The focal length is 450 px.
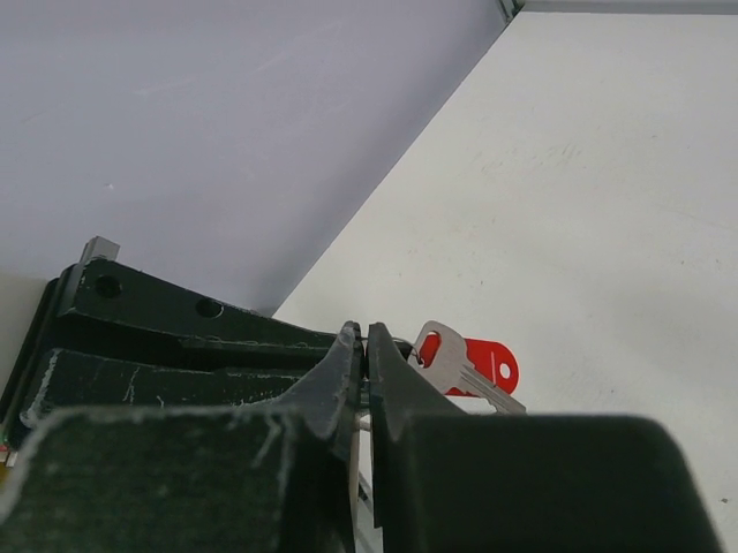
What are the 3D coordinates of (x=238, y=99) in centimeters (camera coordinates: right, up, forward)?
(-19.1, 26.0, 64.4)

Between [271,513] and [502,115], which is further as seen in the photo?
[502,115]

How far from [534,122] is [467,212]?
160 millimetres

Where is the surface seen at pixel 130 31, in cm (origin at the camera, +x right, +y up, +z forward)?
(-29.2, 30.2, 54.1)

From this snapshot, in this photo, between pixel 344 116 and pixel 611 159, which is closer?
pixel 611 159

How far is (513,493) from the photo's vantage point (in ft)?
0.101

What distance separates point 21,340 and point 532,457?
16.9 cm

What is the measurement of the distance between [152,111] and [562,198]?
54.2cm

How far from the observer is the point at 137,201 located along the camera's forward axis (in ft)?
2.080

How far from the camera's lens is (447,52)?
791 millimetres

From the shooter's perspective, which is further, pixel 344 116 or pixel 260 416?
pixel 344 116

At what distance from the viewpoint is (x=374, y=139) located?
793mm

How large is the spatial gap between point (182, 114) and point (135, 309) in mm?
553

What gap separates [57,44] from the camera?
50.9 centimetres

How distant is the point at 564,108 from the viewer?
2.000 feet

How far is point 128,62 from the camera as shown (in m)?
0.553

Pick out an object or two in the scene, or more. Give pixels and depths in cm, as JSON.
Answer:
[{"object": "red-tagged key", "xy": [467, 366], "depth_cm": 15.8}]

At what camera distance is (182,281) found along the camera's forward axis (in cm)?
72.4
